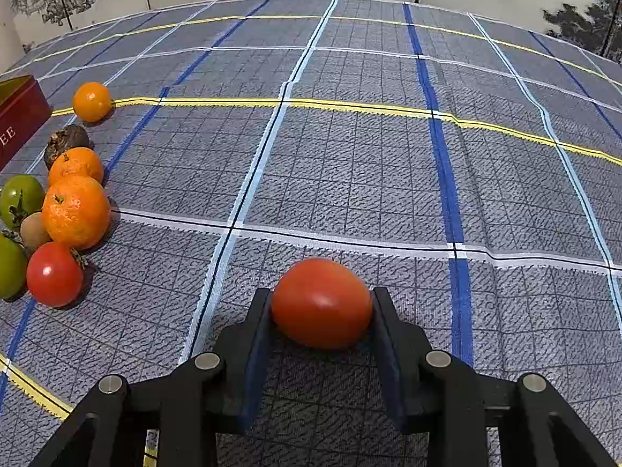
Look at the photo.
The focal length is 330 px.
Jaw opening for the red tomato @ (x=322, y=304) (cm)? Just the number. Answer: 3.4
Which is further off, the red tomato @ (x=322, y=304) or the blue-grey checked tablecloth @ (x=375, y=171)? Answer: blue-grey checked tablecloth
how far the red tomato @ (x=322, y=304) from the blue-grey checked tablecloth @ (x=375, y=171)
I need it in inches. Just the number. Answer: 3.8
